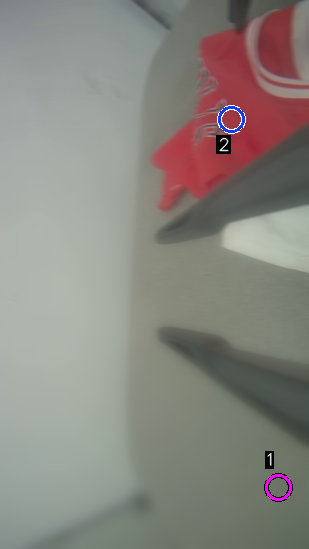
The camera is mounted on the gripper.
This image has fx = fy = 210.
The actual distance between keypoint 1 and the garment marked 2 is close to 406 millimeters.
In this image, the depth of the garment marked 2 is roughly 244 millimeters.
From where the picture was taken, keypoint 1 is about 200 millimeters away.
